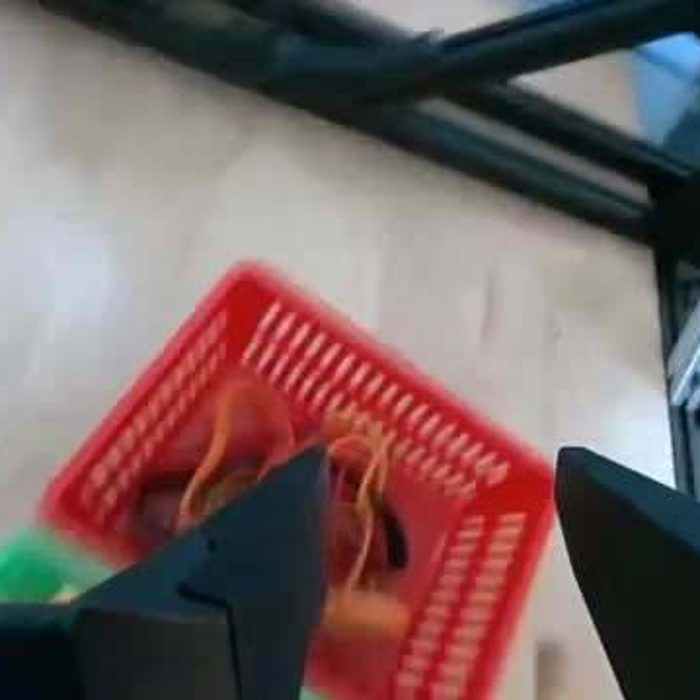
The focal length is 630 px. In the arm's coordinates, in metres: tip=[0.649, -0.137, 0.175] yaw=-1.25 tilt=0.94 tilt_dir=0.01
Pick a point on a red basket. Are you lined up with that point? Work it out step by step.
Red basket: at (453, 496)
Where the gripper would land if lowered straight down: (253, 601)
Offset right in the image ≈ 0.073 m
Offset up in the image ≈ 0.043 m
Image right, in the arm's axes = (cos(yaw), sin(yaw)) = (cos(-1.25), sin(-1.25)) = (0.315, -0.949)
Image up, in the arm's axes = (-sin(yaw), cos(yaw)) = (0.949, 0.315)
Move = offset right × image right + offset up × image up = 0.073 × (0.315, -0.949) + 0.043 × (0.949, 0.315) = (0.064, -0.056) m
New position = tip + move = (0.649, -0.137) + (0.064, -0.056) = (0.713, -0.193) m
Length of the move = √(0.064² + (-0.056)²) = 0.085 m
Lined up (within 0.02 m)? 0.085 ≥ 0.02, so no
